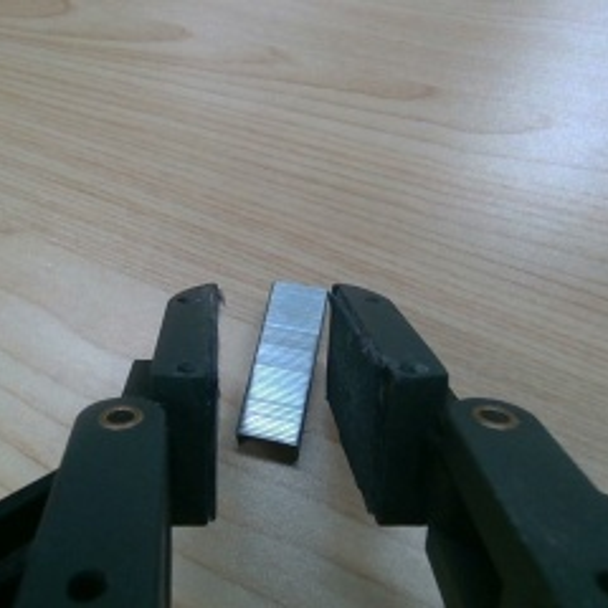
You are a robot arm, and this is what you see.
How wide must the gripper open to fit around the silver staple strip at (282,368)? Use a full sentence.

The silver staple strip at (282,368) is approximately 1.2 centimetres in width.

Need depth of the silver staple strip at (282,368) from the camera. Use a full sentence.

The silver staple strip at (282,368) sits 11.4 centimetres from the camera.

